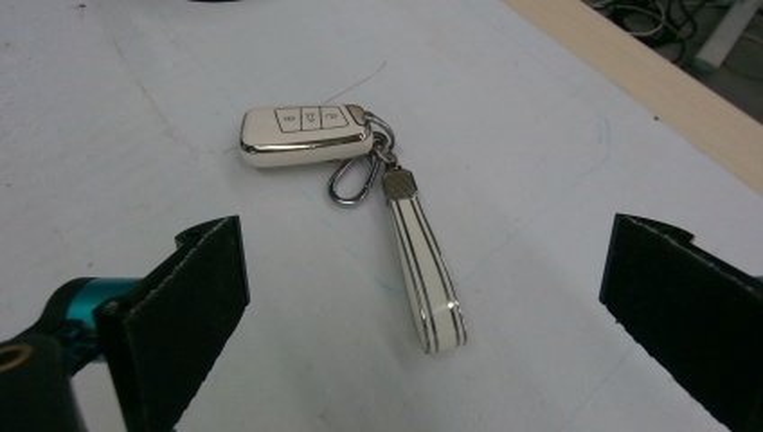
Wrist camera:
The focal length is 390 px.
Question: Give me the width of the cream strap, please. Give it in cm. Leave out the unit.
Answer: 1.8

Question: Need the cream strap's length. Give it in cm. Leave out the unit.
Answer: 8.9

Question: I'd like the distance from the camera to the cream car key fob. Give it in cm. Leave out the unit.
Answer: 19.5

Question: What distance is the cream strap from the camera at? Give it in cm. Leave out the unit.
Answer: 16.9

